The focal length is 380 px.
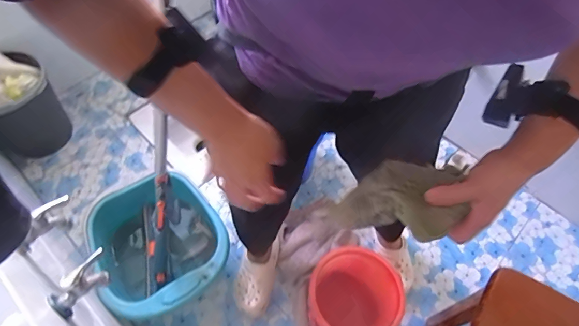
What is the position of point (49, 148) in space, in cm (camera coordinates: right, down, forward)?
(-82.1, -5.0, 129.8)

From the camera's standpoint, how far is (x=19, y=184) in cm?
116.8

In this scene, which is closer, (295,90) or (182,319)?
(295,90)

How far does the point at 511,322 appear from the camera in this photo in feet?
2.048

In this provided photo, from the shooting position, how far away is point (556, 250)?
1172 mm

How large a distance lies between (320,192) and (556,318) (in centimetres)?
73.0

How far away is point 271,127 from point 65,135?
3.801 feet

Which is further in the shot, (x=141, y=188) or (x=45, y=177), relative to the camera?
(x=45, y=177)

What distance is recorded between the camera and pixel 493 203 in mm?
416

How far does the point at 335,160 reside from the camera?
1290 mm

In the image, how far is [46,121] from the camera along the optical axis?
120.8cm

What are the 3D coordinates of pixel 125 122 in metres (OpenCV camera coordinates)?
(-0.597, -0.147, 1.378)

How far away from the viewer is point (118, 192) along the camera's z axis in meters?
1.012

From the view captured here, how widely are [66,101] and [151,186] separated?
0.624m

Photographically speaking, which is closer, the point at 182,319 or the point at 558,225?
the point at 182,319

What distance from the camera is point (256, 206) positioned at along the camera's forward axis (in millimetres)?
486

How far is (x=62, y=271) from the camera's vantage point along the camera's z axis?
1.087 metres

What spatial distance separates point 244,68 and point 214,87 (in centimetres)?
9.7

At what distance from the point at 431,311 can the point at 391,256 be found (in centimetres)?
18.7

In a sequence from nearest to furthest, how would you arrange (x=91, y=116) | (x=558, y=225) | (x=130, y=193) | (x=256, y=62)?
(x=256, y=62)
(x=130, y=193)
(x=558, y=225)
(x=91, y=116)

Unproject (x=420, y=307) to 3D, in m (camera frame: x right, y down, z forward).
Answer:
(0.369, 0.403, 1.068)

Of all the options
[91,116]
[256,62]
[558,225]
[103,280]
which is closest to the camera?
[256,62]

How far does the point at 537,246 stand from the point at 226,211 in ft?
3.195
